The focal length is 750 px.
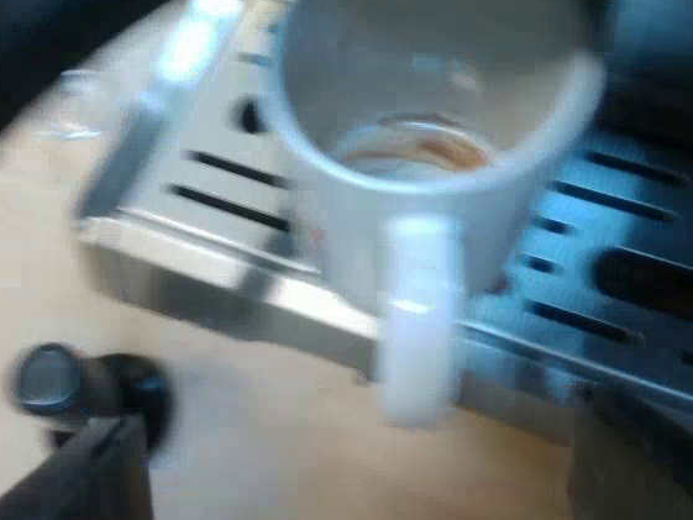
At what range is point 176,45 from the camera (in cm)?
31.4

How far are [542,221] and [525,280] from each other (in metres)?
0.025

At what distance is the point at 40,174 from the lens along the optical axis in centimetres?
35.6

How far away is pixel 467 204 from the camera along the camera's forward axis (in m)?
0.181

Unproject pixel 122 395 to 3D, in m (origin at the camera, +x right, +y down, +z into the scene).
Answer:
(-0.086, 0.052, 0.289)

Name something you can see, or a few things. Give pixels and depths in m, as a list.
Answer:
- mug handle (419, 306): 0.171 m

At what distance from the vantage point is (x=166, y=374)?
31.2 cm

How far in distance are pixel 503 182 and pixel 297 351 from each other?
159 mm

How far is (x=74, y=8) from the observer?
13.9cm

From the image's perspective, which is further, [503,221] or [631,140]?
[631,140]

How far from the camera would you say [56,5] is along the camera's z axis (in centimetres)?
13.7

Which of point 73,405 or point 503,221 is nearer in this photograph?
point 503,221

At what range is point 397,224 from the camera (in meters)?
0.182

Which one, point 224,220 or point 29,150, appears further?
point 29,150

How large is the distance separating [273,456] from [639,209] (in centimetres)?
16.5

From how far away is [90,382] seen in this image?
25.0 cm

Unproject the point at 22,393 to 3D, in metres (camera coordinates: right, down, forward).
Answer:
(-0.103, 0.042, 0.240)

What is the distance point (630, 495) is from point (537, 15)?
0.139m
